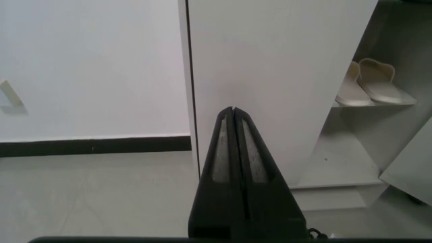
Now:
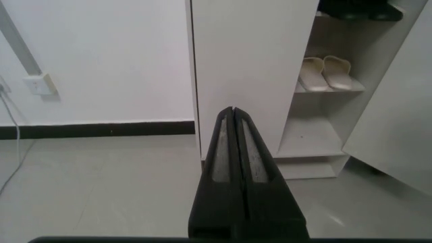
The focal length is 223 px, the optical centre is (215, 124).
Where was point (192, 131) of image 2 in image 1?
[188, 148]
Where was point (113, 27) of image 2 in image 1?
[85, 20]
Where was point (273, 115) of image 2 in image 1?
[298, 139]
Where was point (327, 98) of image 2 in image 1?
[355, 111]
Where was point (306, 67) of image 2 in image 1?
hidden
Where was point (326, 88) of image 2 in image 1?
[368, 102]
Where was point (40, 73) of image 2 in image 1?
out of view
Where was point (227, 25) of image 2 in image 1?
[240, 12]
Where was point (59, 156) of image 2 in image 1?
[26, 181]
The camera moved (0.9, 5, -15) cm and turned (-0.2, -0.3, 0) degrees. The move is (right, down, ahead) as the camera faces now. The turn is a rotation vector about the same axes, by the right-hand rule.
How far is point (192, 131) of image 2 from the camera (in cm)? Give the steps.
In image 1: (188, 148)
Lens distortion: small
Corrected for the turn = (188, 148) rotated by (0.2, 0.3, 0) degrees = (189, 147)
Shift in y = 147 - 131 = 16 px
Pixels from centre = 147 - 124 = 23 px
Depth = (focal length · move down - pixels from centre · move ahead) / shift = (223 · 5 - 23 · (-15)) / 16 = (1115 - (-345)) / 16 = 1460 / 16 = 91.2 cm
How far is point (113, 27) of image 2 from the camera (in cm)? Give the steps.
In image 1: (85, 20)
Lens distortion: small
Corrected for the turn = (85, 20) rotated by (0.2, 0.3, 0) degrees = (86, 19)
Shift in x = 86 - 113 = -27 px
Pixels from centre = 86 - 215 = -129 px
Depth = (focal length · move right - pixels from centre · move ahead) / shift = (223 · 0.9 - (-129) · (-15)) / (-27) = (200.7 - 1935) / (-27) = -1734.3 / (-27) = 64.2 cm
